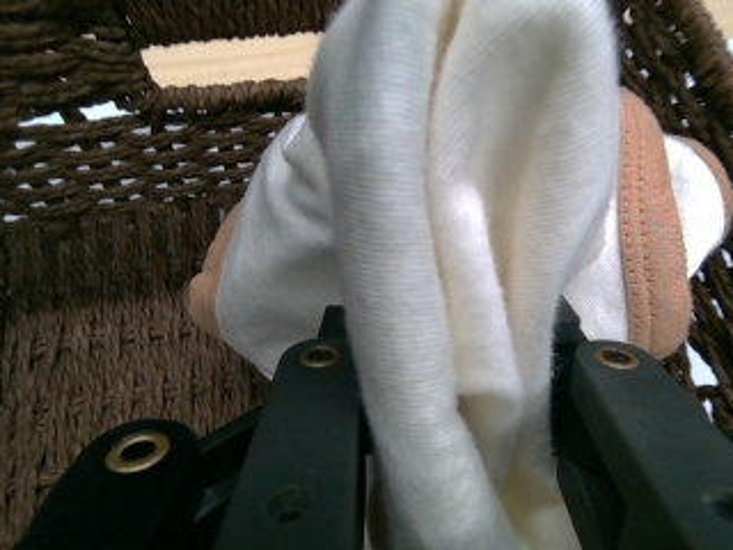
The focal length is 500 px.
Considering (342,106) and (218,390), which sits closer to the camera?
(342,106)

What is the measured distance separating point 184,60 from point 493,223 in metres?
0.306

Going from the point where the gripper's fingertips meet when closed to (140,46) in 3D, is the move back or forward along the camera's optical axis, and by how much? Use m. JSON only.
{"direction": "forward", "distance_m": 0.051}

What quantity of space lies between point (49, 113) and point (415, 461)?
17.9 centimetres

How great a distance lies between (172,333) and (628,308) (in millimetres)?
177

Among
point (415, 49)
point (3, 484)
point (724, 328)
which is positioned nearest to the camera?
point (415, 49)

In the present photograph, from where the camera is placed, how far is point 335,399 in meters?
0.070

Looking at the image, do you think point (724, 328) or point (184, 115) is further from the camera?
point (184, 115)

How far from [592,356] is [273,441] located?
4.9 centimetres

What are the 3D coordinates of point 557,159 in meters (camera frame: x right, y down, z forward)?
(0.027, -0.016, 0.067)

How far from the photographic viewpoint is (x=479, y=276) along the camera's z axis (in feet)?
0.226

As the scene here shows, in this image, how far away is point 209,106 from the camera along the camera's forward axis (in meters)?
0.186

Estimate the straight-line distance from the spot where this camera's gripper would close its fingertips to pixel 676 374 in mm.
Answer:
98

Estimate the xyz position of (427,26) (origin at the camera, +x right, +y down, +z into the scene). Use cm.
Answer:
(0.8, -3.2, 6.4)

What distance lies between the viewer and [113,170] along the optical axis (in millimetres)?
206

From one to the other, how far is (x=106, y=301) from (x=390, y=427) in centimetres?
18.8

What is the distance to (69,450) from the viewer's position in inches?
7.49

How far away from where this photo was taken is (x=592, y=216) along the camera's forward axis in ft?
0.228

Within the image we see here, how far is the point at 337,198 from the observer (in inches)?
2.61

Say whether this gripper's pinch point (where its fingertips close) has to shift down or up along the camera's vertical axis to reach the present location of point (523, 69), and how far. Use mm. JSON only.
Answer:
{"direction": "up", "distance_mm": 30}

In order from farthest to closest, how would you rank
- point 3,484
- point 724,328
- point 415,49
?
point 3,484 > point 724,328 > point 415,49

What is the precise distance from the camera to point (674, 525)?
4.6 centimetres

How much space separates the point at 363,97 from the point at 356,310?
0.027 m

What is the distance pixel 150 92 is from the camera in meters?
0.177

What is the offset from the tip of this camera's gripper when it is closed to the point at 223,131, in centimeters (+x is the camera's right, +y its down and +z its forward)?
(-7.5, -5.8, 9.1)

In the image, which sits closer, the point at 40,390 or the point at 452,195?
the point at 452,195

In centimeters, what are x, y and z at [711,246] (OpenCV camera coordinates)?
(8.8, -0.7, 11.9)
